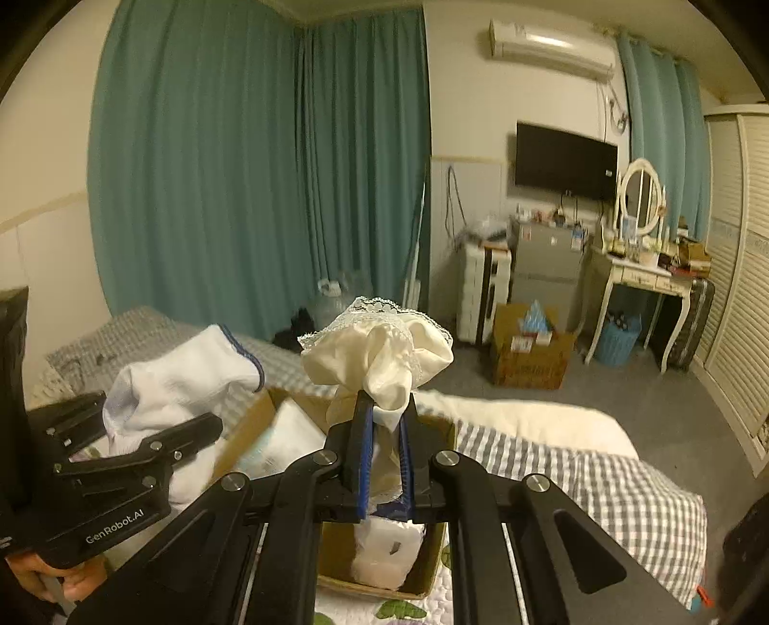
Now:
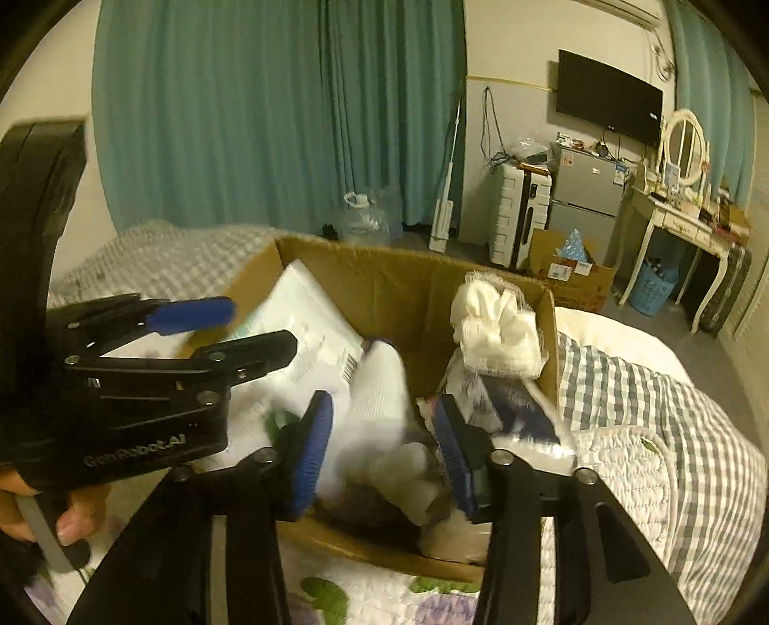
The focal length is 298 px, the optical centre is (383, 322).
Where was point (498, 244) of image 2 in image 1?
[464, 321]
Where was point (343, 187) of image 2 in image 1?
[317, 272]
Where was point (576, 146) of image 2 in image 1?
[534, 218]
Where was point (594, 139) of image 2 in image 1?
[552, 206]
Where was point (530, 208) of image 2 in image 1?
[492, 285]
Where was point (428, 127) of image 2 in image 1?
[396, 210]
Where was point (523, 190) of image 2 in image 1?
[484, 268]
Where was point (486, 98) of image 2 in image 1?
[449, 177]
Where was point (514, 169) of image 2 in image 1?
[476, 249]
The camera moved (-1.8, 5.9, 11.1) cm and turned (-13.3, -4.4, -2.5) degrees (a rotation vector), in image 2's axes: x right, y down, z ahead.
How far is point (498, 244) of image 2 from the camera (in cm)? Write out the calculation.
In image 1: (464, 321)
Lens distortion: too large to triangulate
Estimated depth ≈ 147.4 cm
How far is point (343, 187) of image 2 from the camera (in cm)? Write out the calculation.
In image 1: (317, 272)
Lens distortion: too large to triangulate
Estimated depth ≈ 192.0 cm
